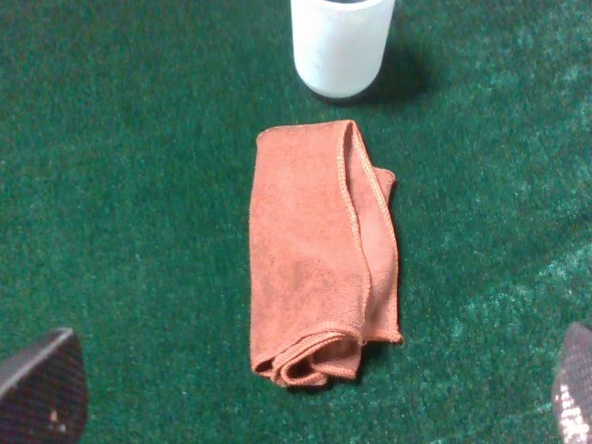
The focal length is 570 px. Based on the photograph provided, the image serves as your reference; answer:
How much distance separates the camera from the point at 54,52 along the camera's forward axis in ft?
1.541

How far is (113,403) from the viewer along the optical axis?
0.355 meters

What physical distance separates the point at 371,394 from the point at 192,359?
28.8 cm

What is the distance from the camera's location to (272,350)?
0.344 meters

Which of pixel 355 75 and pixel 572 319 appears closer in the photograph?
pixel 572 319

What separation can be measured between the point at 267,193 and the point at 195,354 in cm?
11.6

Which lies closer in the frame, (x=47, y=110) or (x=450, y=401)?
(x=450, y=401)

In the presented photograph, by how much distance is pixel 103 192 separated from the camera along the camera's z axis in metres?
0.417

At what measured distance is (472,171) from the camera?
42.3 centimetres

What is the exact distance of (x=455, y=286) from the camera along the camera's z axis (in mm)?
386

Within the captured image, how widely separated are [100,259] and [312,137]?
6.66 inches

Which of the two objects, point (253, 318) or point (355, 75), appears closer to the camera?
point (253, 318)

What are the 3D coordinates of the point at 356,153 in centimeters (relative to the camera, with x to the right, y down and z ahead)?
(4.3, -4.9, 40.3)

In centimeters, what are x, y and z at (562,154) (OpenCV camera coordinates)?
(19.9, -5.1, 42.9)

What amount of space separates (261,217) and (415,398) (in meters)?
0.302

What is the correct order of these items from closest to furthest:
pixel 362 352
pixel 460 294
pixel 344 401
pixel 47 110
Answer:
pixel 344 401, pixel 362 352, pixel 460 294, pixel 47 110

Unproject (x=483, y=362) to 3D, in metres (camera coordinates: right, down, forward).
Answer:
(0.119, 0.090, 0.366)

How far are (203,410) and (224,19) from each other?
31.4 cm

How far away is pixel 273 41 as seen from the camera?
0.474 m

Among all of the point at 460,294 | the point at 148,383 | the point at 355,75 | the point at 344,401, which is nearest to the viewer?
the point at 344,401

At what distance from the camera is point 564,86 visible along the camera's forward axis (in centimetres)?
45.4

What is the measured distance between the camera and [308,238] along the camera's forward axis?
1.221 ft

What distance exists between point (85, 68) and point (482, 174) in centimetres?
32.0
